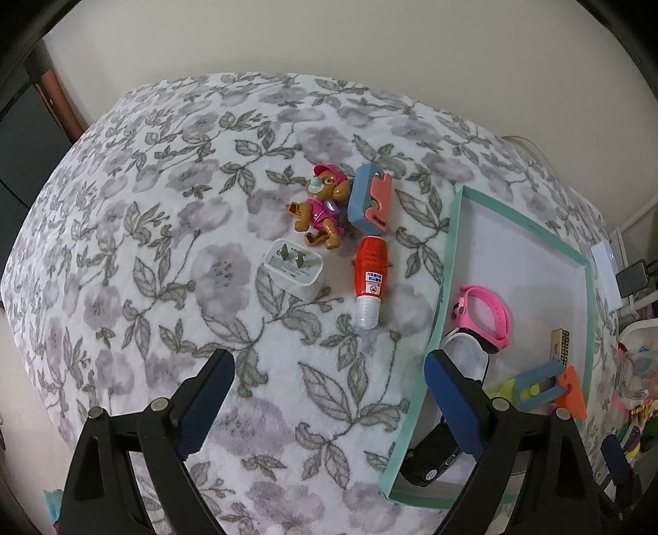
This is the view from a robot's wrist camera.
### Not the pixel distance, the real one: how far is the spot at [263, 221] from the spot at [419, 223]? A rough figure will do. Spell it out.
one hundred fifty-five millimetres

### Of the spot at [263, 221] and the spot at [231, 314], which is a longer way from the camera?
the spot at [263, 221]

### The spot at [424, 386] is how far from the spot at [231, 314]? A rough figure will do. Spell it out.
one hundred sixty-five millimetres

